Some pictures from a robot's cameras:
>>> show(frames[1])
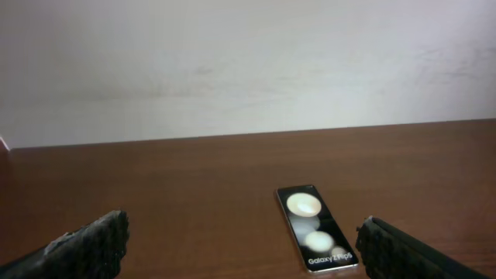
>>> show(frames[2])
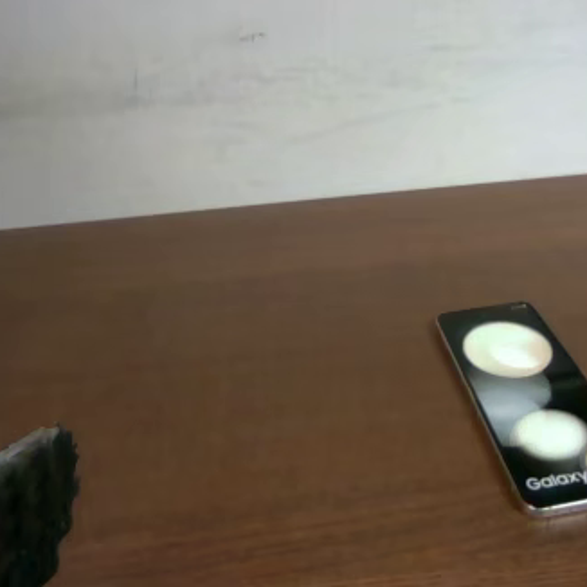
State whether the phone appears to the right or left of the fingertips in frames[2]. Right
